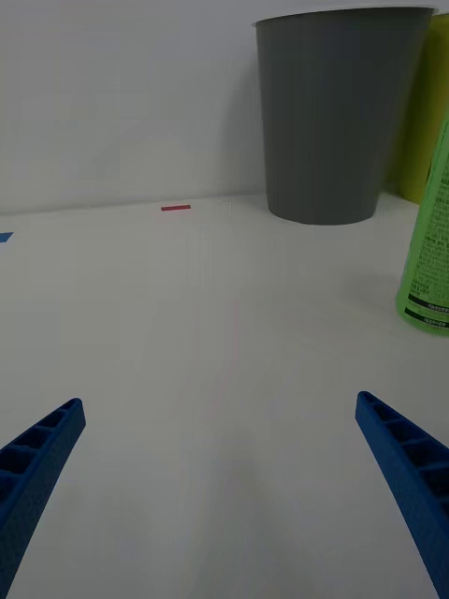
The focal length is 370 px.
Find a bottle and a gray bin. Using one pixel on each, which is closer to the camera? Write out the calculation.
Bottle: at (427, 243), depth ≈ 26.0 cm
Gray bin: at (331, 112), depth ≈ 41.0 cm
Compare the depths: 26.0 < 41.0
Closer to the camera: bottle
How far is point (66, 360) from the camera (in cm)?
27.1
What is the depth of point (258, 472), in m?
0.181
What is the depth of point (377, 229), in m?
0.467
